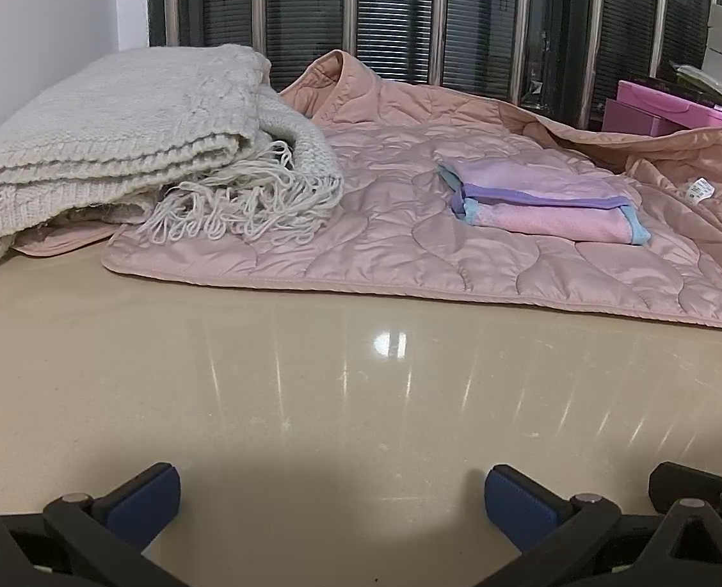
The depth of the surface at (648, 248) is 34.3 centimeters.
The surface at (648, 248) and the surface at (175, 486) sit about 37.5 centimeters from each other.
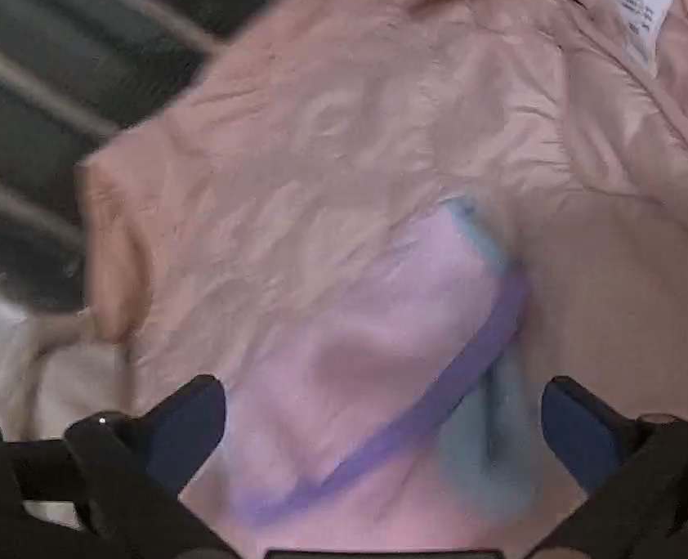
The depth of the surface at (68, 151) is 58.6 centimeters.
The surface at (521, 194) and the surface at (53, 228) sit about 54.7 centimeters from each other.
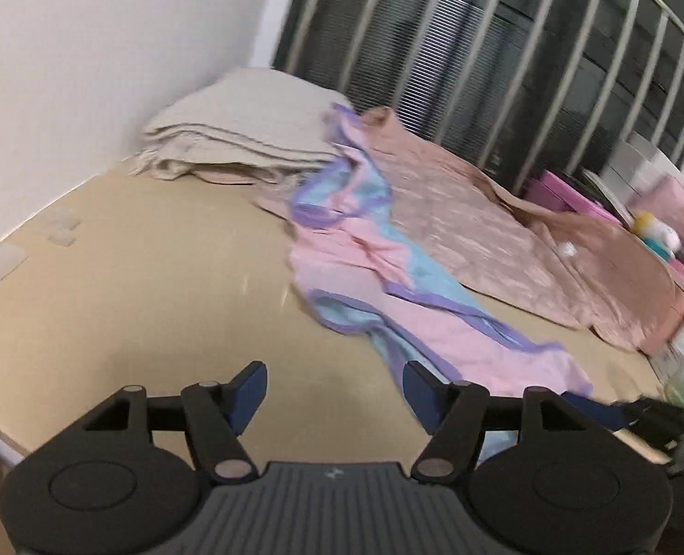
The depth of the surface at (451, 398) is 9.5 centimeters.
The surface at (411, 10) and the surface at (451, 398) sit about 88.1 centimeters from each other.
